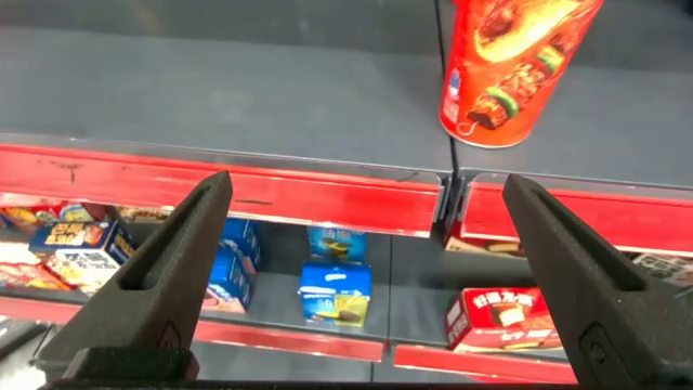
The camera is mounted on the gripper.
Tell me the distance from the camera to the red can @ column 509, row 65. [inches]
7.7 inches
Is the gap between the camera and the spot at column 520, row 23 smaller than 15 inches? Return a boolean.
True
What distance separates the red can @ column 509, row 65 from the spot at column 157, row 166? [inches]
9.2 inches
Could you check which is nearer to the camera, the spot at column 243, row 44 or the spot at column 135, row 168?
The spot at column 135, row 168
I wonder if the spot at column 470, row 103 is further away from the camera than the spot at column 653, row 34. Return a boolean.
False
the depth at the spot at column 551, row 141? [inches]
9.5 inches
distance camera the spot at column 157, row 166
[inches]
9.6 inches
